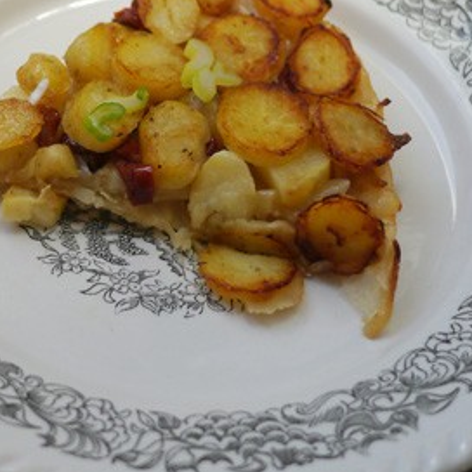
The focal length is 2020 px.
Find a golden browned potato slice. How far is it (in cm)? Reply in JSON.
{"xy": [252, 278], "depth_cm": 51.6}
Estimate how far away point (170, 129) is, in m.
0.531
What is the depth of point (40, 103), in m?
0.546
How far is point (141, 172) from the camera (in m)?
0.528
